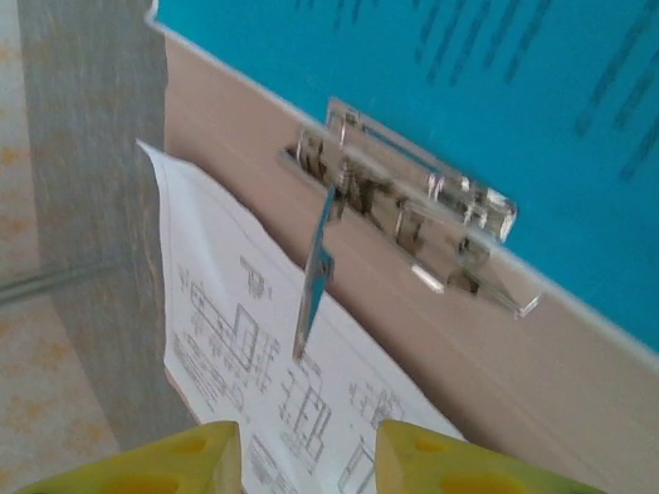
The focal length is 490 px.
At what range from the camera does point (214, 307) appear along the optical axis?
0.28m

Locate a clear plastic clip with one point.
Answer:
(410,219)

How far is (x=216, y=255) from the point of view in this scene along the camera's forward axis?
0.845ft

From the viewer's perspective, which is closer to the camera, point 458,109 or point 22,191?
point 458,109

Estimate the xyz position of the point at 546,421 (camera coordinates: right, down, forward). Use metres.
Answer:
(0.060, 0.048, 0.136)

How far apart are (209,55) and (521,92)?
14.4 centimetres

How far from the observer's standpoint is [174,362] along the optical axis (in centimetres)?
36.9

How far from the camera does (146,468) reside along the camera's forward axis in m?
0.07

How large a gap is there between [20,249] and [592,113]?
2.579 ft

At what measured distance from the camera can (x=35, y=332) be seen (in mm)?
748

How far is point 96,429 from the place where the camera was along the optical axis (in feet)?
2.33

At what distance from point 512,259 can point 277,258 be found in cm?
10.5

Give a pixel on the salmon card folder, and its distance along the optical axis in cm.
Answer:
(504, 376), 14.3 cm

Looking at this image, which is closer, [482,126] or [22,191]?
[482,126]

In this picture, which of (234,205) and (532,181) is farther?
(234,205)

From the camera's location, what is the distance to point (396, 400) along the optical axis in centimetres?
17.9

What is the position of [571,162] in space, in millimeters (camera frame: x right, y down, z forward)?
(54, -19, 112)

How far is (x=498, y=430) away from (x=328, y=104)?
0.382 feet

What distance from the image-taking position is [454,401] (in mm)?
160
